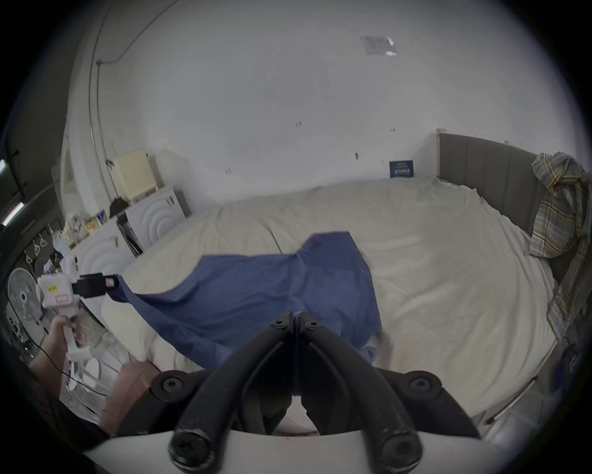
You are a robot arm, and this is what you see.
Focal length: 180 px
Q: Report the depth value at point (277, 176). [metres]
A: 1.234 meters
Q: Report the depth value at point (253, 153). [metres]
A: 1.174 meters
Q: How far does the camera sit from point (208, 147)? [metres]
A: 1.201 meters
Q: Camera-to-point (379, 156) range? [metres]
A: 1.004 meters
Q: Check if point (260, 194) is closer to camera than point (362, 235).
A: No
